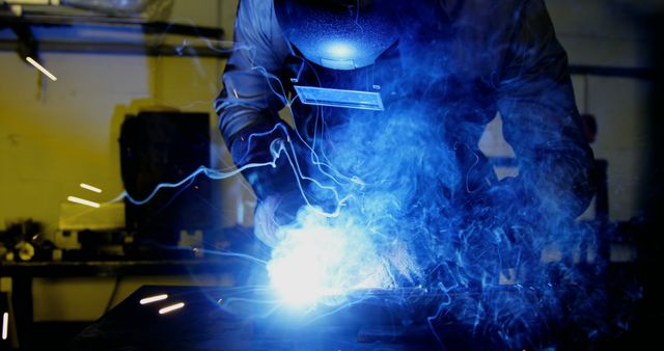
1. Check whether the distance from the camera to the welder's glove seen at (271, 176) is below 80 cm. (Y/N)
N
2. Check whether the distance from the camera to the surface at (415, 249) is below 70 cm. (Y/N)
N
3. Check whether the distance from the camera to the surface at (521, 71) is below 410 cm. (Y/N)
Y
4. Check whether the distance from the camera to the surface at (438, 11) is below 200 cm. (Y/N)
Y
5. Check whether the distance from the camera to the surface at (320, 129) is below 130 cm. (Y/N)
N
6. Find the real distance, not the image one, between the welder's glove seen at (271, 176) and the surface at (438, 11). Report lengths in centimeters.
Best guess: 46.7 cm.
